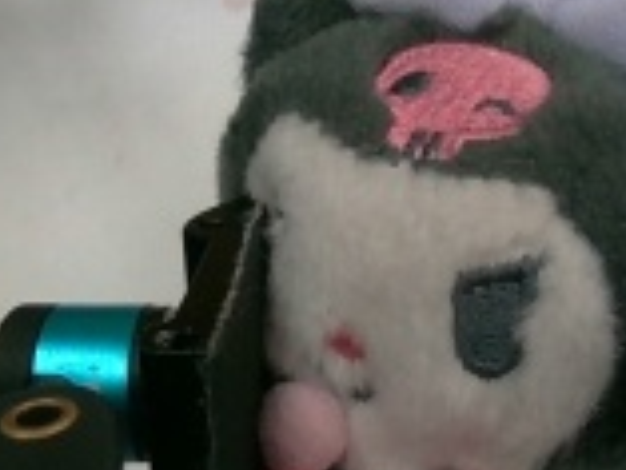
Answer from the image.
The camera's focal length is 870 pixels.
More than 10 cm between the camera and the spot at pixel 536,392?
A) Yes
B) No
B
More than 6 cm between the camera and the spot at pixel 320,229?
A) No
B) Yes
B
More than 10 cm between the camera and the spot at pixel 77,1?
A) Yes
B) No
A
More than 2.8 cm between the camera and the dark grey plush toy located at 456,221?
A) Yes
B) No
A
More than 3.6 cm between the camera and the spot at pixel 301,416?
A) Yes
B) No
A
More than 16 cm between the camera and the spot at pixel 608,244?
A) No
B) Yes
A
